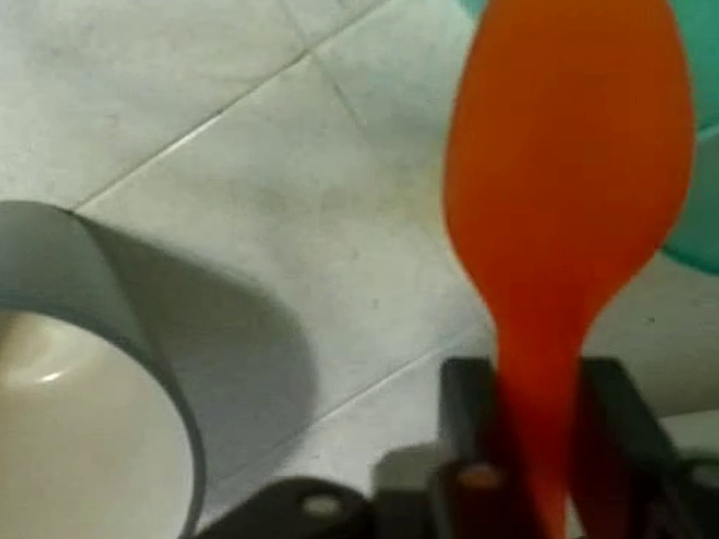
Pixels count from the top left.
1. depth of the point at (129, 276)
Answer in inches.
13.3 in
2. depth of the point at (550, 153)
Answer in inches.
6.0 in
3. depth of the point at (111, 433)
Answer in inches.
12.0 in
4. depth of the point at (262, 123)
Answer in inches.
12.9 in
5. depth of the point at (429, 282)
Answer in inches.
14.2 in
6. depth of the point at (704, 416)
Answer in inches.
15.0 in
